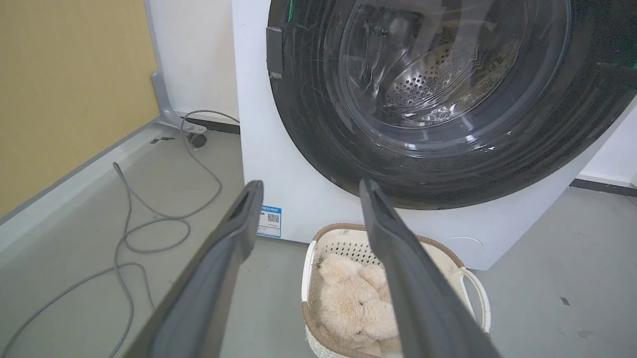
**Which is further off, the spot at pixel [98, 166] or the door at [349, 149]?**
spot at pixel [98, 166]

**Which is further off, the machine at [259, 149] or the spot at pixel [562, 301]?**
spot at pixel [562, 301]

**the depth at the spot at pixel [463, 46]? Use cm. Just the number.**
35.8

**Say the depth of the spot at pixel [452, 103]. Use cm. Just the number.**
41.1

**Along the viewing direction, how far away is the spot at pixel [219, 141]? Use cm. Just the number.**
101.4

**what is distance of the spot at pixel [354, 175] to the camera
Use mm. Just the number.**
432

